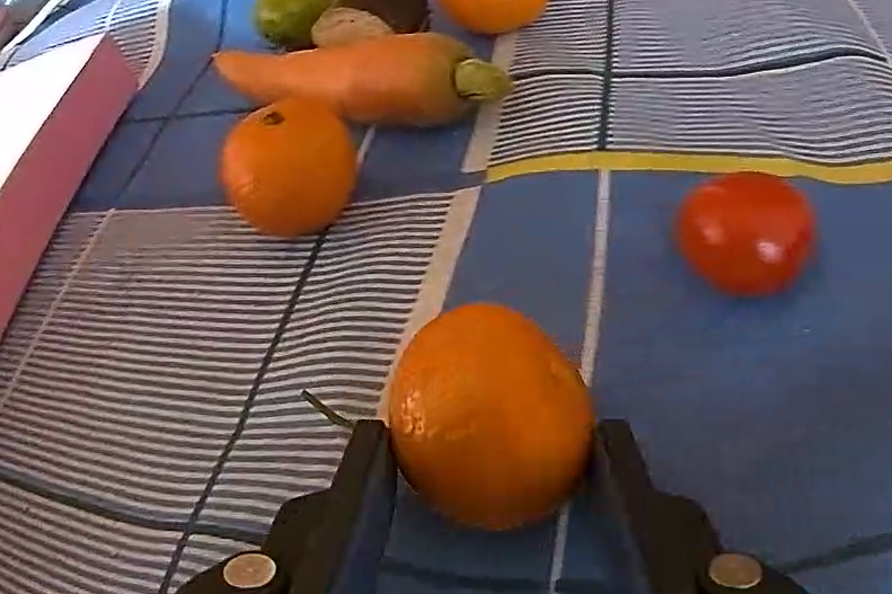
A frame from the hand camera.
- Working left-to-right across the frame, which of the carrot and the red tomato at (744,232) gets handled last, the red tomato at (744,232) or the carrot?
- the red tomato
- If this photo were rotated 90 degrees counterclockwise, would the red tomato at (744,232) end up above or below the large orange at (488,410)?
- above
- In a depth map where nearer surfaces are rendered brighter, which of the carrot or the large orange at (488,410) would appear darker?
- the carrot
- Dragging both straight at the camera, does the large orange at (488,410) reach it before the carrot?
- yes
